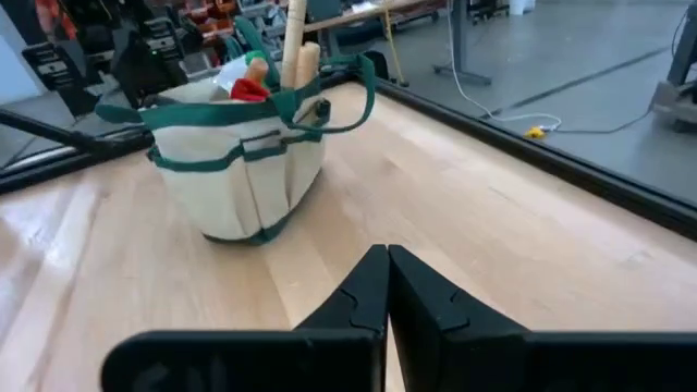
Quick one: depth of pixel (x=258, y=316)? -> 0.28 m
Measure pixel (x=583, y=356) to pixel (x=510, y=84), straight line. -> 3.20 m
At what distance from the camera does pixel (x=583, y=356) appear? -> 0.03 m
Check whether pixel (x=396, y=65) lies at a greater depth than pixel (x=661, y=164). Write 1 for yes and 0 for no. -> 1
